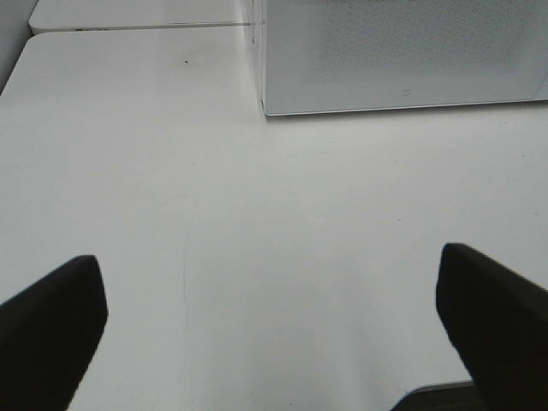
Compared with the spot at (233, 388), the spot at (312, 17) is farther from the lens by 4 inches.
Of the spot at (418, 389) and the spot at (358, 98), the camera is closer to the spot at (418, 389).
The estimated depth of the spot at (229, 46) from the camera is 27 inches.
The camera is separated from the spot at (425, 65) by 20 inches.
Straight-line distance, the spot at (418, 389) to the spot at (233, 388): 6 inches.
